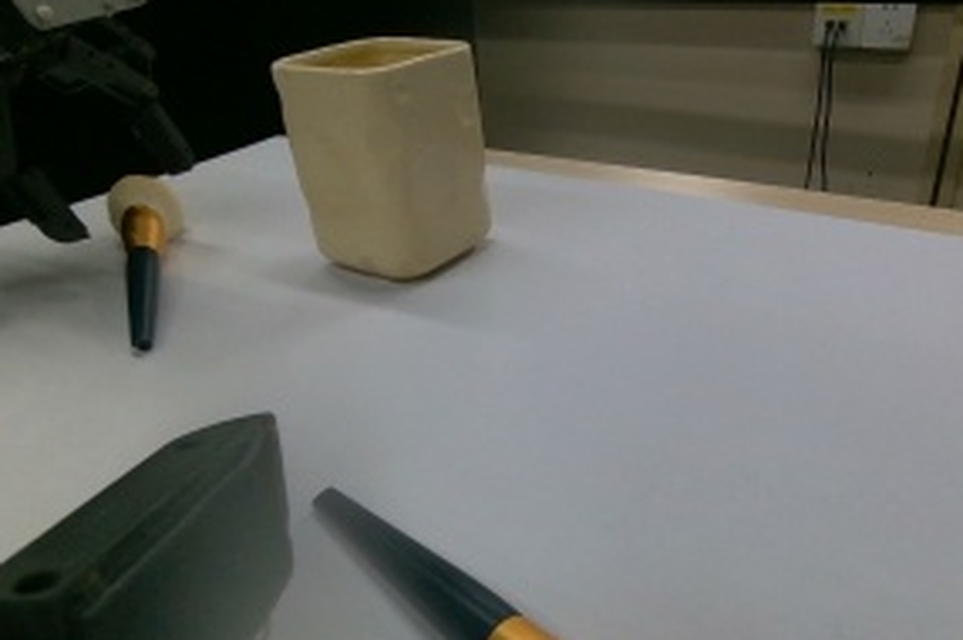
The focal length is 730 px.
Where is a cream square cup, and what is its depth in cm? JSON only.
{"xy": [375, 96], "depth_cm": 33.4}
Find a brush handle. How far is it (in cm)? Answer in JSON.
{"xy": [459, 604], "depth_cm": 19.1}
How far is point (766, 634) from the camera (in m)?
0.193
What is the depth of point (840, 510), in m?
0.230
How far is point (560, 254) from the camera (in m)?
0.411
